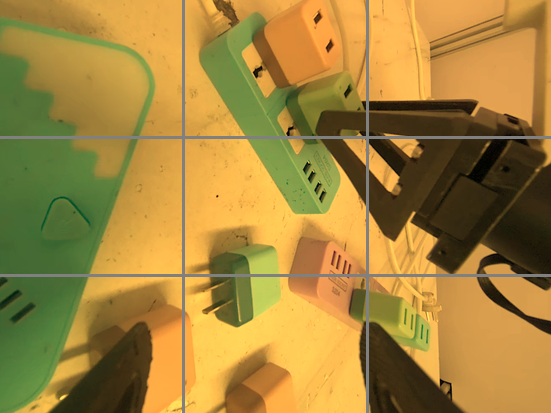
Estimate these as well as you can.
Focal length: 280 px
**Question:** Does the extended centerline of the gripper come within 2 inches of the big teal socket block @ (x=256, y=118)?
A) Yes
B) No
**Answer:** A

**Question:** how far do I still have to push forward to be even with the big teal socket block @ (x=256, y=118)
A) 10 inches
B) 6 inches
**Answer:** B

